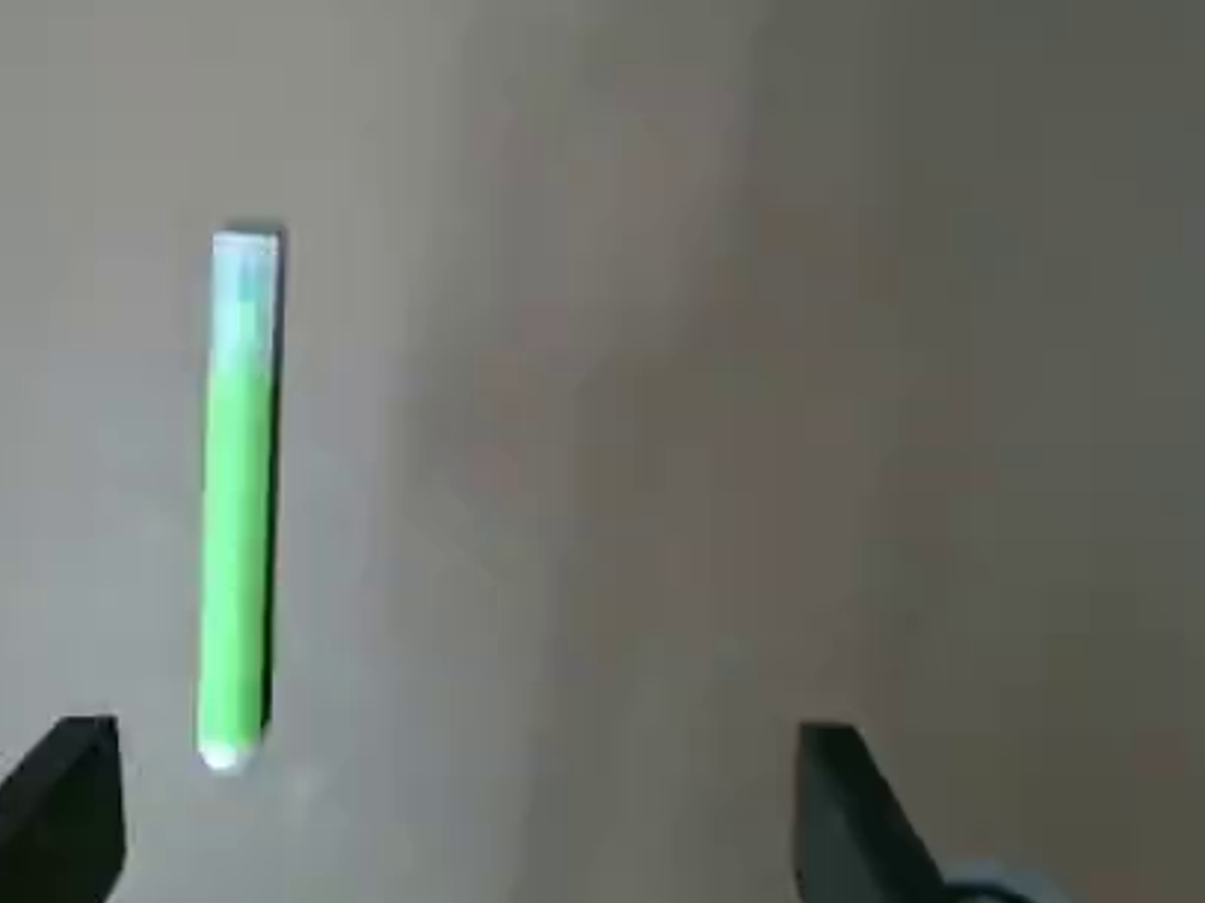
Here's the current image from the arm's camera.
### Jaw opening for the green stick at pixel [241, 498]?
1.8 cm

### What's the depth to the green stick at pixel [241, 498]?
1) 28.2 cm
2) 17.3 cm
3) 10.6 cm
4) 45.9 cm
1)

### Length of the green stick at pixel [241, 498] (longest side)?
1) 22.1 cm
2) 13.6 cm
2)

